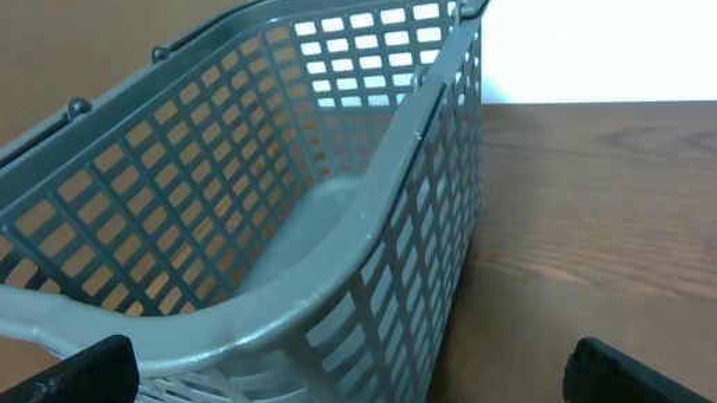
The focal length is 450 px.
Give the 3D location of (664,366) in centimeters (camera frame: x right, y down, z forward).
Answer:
(23.9, 12.9, 35.5)

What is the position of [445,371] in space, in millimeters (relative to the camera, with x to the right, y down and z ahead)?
(76, 150, 398)

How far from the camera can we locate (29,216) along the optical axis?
298 millimetres

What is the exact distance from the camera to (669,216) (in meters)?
0.466

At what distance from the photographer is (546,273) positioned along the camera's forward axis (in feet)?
1.477

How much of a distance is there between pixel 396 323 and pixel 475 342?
20.1cm

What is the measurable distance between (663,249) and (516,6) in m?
0.368

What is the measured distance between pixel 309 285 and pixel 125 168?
29.2 centimetres

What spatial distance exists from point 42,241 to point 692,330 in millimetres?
502

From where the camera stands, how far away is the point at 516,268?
46.5 centimetres

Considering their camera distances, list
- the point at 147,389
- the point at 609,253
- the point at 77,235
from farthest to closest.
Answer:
the point at 609,253 → the point at 77,235 → the point at 147,389

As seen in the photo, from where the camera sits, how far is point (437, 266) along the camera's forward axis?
304 millimetres

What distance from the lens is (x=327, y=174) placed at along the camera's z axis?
599mm

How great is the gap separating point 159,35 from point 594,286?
1.834 ft

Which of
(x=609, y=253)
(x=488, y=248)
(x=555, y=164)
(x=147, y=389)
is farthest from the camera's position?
(x=555, y=164)

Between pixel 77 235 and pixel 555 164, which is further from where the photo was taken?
pixel 555 164

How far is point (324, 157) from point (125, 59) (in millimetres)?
260

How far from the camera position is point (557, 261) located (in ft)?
1.501

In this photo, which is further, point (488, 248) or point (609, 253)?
point (488, 248)

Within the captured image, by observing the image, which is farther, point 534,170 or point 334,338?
point 534,170

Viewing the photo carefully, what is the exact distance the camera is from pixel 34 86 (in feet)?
1.423

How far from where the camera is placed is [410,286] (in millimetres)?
254

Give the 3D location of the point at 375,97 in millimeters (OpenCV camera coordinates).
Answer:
(19, -117, 513)
